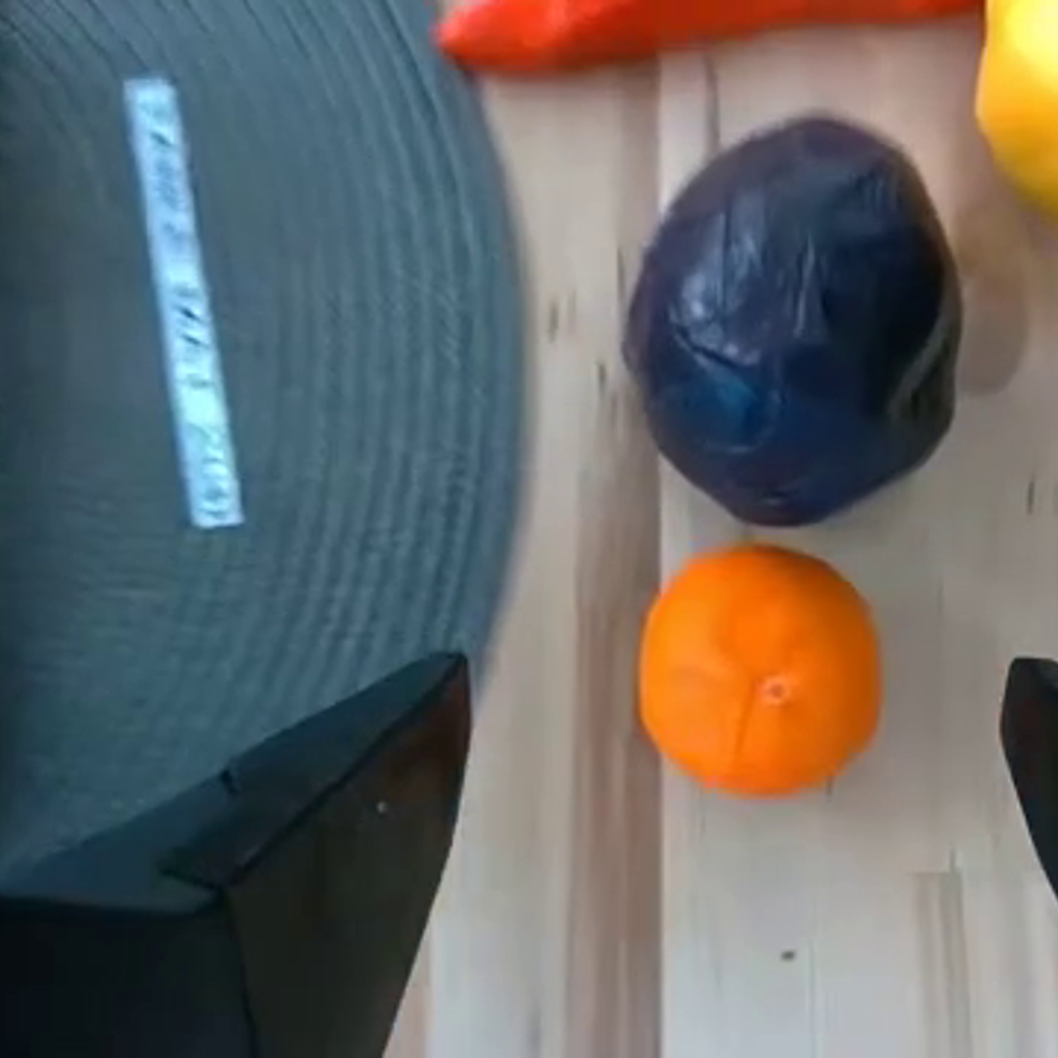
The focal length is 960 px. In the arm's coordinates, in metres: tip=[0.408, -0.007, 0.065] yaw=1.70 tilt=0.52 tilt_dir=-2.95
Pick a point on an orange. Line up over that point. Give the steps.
Orange: at (756, 668)
Going straight down, the gripper lands at: (745, 701)
Error right in the image: about 0.003 m
Error up in the image: about 0.005 m
Image right, in the arm's axes = (cos(yaw), sin(yaw)) = (cos(1.70), sin(1.70)) = (-0.129, 0.992)
Image up, in the arm's axes = (-sin(yaw), cos(yaw)) = (-0.992, -0.129)
Move = error right * image right + error up * image up = 0.003 * (-0.129, 0.992) + 0.005 * (-0.992, -0.129) = (-0.005, 0.002) m
New position = tip + move = (0.408, -0.007) + (-0.005, 0.002) = (0.403, -0.005) m
Distance to move = sqrt((-0.005)^2 + 0.002^2) = 0.005 m
Already lined up (within 0.02 m)? 0.005 < 0.02, so yes
